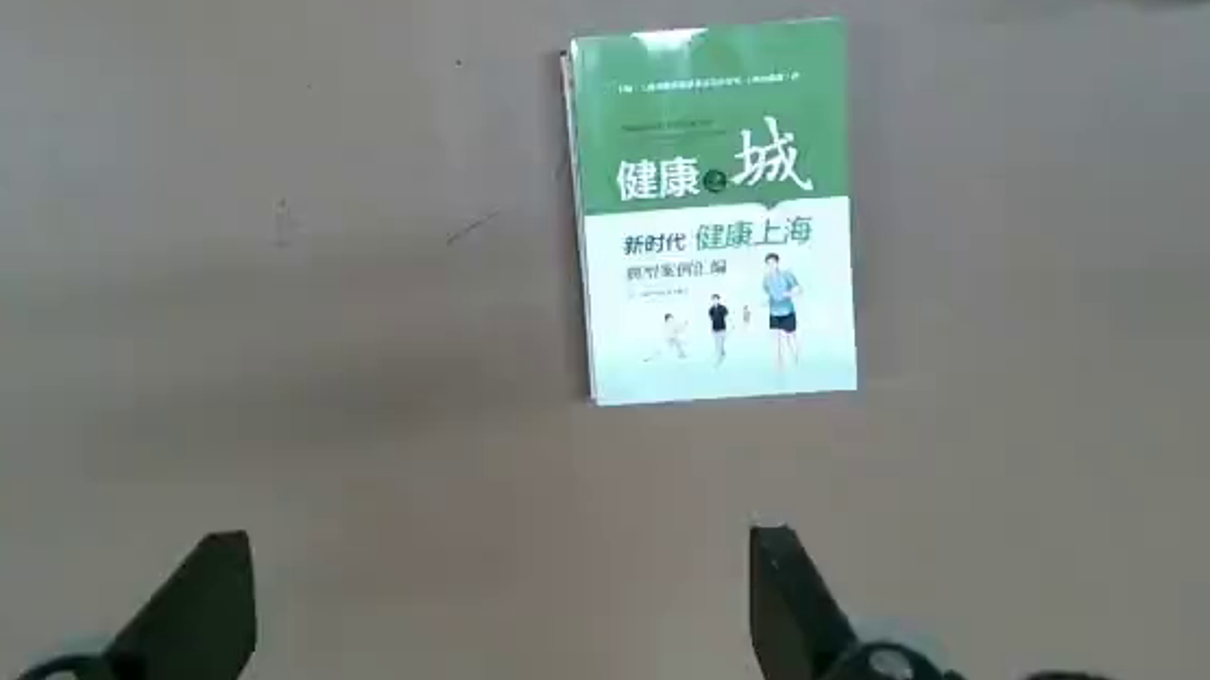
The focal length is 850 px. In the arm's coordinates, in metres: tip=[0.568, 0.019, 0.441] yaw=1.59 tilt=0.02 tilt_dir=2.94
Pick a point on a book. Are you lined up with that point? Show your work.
Book: pixel (709, 134)
Spot straight below the gripper: (542, 253)
Error right in the image: about 0.108 m
Error up in the image: about 0.081 m
Image right, in the arm's axes = (cos(yaw), sin(yaw)) = (cos(1.59), sin(1.59)) = (-0.019, 1.000)
Image up, in the arm's axes = (-sin(yaw), cos(yaw)) = (-1.000, -0.019)
Move = error right * image right + error up * image up = 0.108 * (-0.019, 1.000) + 0.081 * (-1.000, -0.019) = (-0.083, 0.106) m
Goal = tip + move = (0.568, 0.019) + (-0.083, 0.106) = (0.485, 0.125) m
Distance to move = sqrt((-0.083)^2 + 0.106^2) = 0.135 m
Lined up (within 0.02 m)? 0.135 >= 0.02, so no
